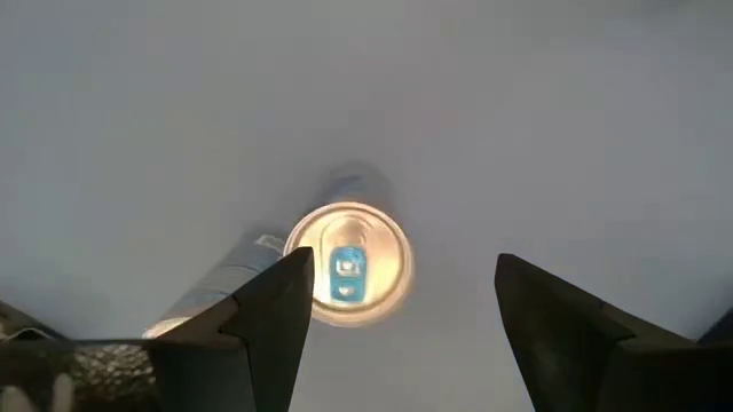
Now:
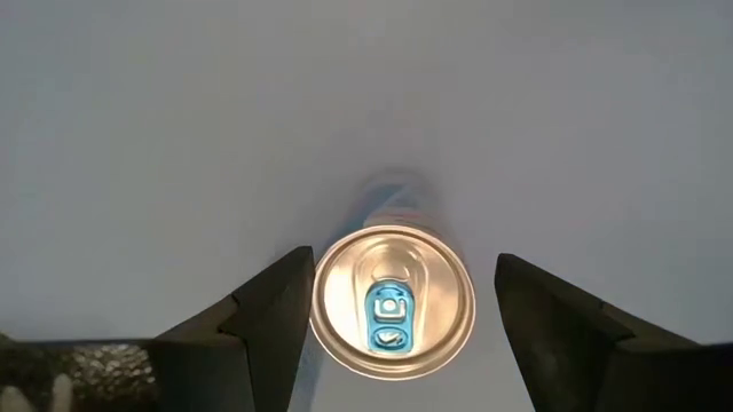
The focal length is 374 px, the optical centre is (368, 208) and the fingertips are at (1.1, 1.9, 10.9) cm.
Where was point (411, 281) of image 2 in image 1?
[365, 246]
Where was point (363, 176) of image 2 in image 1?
[326, 167]
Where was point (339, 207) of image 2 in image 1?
[302, 189]
